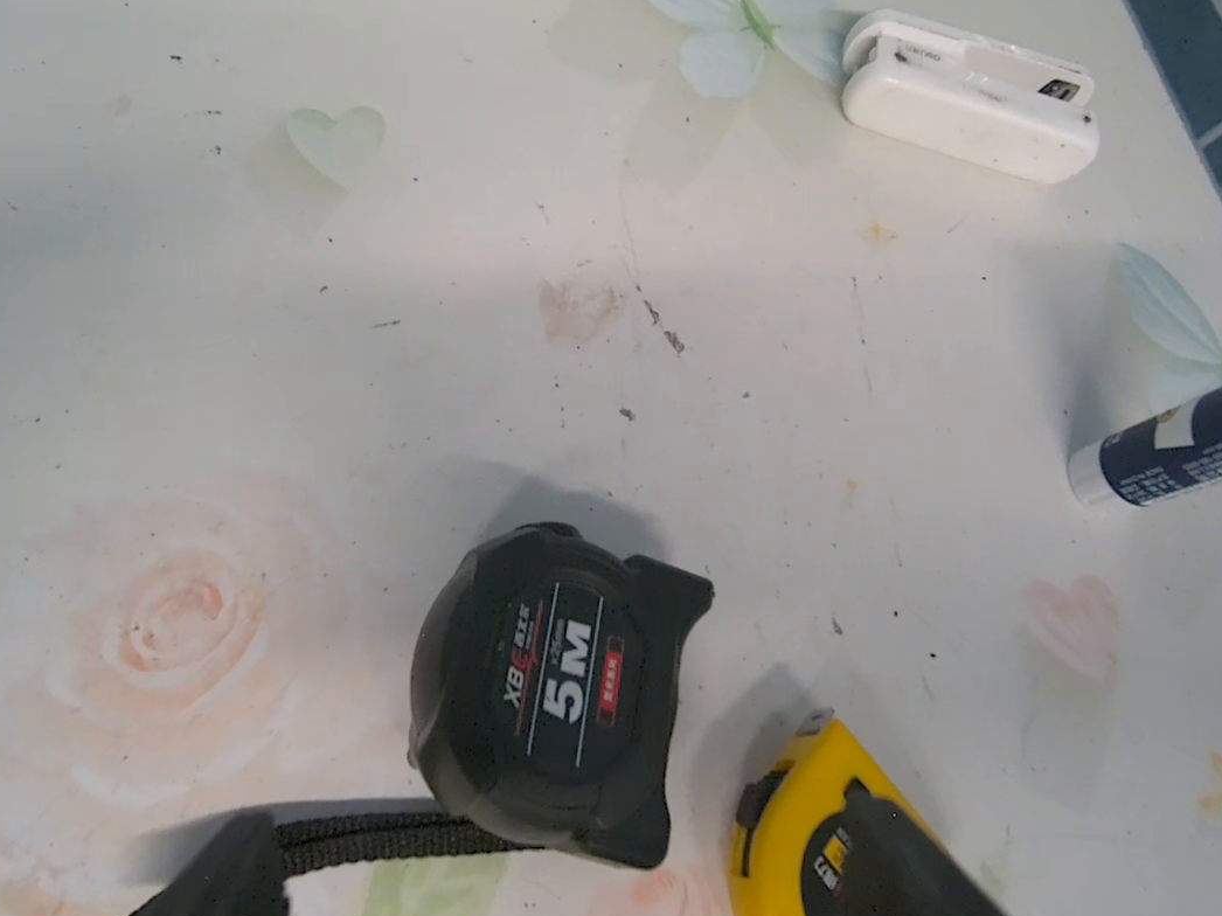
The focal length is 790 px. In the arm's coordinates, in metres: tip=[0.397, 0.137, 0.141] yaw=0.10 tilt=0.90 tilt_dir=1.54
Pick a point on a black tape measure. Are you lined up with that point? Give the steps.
Black tape measure: pixel (550, 693)
Spot straight below the gripper: (482, 809)
Offset right in the picture ≈ 0.015 m
Offset up in the picture ≈ 0.023 m
Picture right, in the arm's axes = (cos(yaw), sin(yaw)) = (cos(0.10), sin(0.10)) = (0.995, 0.100)
Picture up, in the arm's axes = (-sin(yaw), cos(yaw)) = (-0.100, 0.995)
Move = offset right * picture right + offset up * picture up = 0.015 * (0.995, 0.100) + 0.023 * (-0.100, 0.995) = (0.013, 0.024) m
Goal = tip + move = (0.397, 0.137) + (0.013, 0.024) = (0.410, 0.161) m
Distance to move = sqrt(0.013^2 + 0.024^2) = 0.027 m
Lined up (within 0.02 m)? 0.027 >= 0.02, so no
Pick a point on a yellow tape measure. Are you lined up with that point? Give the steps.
Yellow tape measure: pixel (786, 886)
Spot straight below the gripper: (482, 809)
Offset right in the picture ≈ 0.078 m
Offset up in the picture ≈ -0.017 m
Picture right, in the arm's axes = (cos(yaw), sin(yaw)) = (cos(0.10), sin(0.10)) = (0.995, 0.100)
Picture up, in the arm's axes = (-sin(yaw), cos(yaw)) = (-0.100, 0.995)
Move = offset right * picture right + offset up * picture up = 0.078 * (0.995, 0.100) + (-0.017) * (-0.100, 0.995) = (0.079, -0.009) m
Goal = tip + move = (0.397, 0.137) + (0.079, -0.009) = (0.476, 0.128) m
Distance to move = sqrt(0.079^2 + (-0.009)^2) = 0.080 m
Lined up (within 0.02 m)? 0.080 >= 0.02, so no
